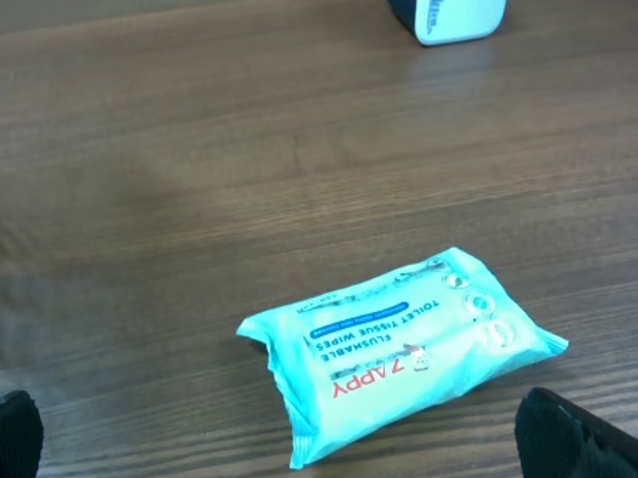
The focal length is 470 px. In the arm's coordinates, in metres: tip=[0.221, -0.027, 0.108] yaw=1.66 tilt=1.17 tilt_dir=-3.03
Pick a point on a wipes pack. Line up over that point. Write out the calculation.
Wipes pack: pixel (386, 345)
Where the gripper would land: below the picture
Error right in the picture ≈ 0.042 m
Error up in the picture ≈ 0.067 m
Picture right, in the arm's axes = (cos(yaw), sin(yaw)) = (cos(1.66), sin(1.66)) = (-0.089, 0.996)
Picture up, in the arm's axes = (-sin(yaw), cos(yaw)) = (-0.996, -0.089)
Move = error right × picture right + error up × picture up = 0.042 × (-0.089, 0.996) + 0.067 × (-0.996, -0.089) = (-0.070, 0.036) m
New position = tip + move = (0.221, -0.027) + (-0.070, 0.036) = (0.151, 0.009) m
Length of the move = √((-0.070)² + 0.036²) = 0.079 m
Lined up before the move (within 0.02 m)? 0.079 ≥ 0.02, so no
